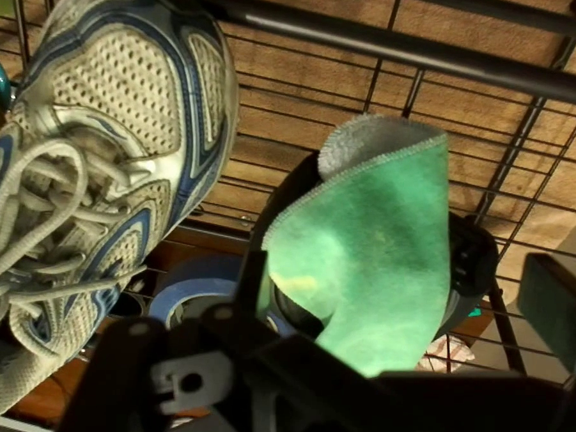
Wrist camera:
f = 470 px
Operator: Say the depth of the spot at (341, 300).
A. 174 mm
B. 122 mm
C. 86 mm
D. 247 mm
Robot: D
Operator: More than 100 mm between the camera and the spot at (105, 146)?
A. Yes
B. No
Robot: A
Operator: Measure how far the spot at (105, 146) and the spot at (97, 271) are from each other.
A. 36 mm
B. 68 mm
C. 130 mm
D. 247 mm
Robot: B
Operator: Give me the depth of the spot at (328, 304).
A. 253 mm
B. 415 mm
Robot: A
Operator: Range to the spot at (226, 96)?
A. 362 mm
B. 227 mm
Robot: B
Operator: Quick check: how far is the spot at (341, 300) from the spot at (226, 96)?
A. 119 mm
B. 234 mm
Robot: A
